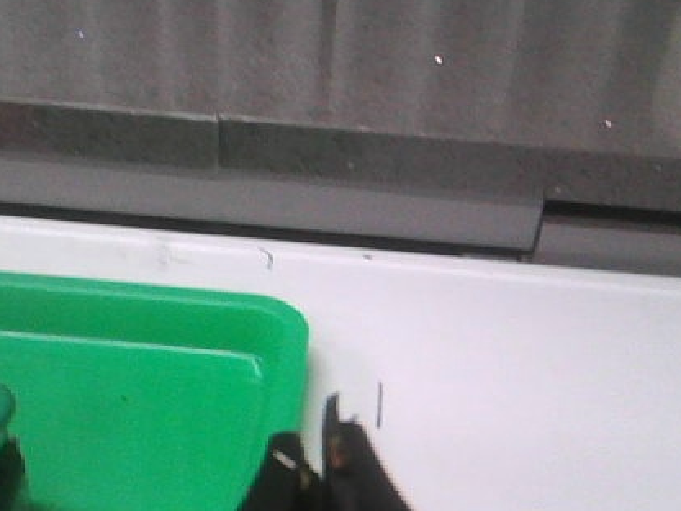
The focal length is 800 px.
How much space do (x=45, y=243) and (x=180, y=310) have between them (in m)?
0.152

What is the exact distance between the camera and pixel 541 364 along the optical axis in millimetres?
476

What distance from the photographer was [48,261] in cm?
52.5

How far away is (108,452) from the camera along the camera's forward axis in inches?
15.00

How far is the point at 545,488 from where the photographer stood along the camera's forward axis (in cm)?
39.2

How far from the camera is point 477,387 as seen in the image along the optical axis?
1.484ft

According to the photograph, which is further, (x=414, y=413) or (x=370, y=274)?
(x=370, y=274)

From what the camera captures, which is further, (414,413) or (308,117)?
(308,117)

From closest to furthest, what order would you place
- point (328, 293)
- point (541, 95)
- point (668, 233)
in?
point (328, 293) → point (668, 233) → point (541, 95)

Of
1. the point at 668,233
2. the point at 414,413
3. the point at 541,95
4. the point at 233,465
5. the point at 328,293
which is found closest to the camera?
the point at 233,465

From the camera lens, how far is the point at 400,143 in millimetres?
524

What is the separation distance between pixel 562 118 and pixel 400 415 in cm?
25.6

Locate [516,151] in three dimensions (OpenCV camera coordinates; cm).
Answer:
(11.2, -6.6, 52.3)

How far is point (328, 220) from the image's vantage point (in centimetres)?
57.2

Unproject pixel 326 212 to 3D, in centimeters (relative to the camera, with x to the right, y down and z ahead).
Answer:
(-1.0, -3.1, 56.8)

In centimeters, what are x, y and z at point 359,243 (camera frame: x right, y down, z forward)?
(1.4, -0.9, 58.3)

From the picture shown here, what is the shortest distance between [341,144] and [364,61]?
0.139m

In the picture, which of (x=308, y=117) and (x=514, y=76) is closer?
(x=308, y=117)

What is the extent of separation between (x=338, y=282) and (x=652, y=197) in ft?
0.689

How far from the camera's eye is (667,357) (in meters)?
0.490

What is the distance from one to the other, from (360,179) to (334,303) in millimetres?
88

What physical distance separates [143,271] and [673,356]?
33.3cm

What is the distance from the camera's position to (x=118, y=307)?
447 mm
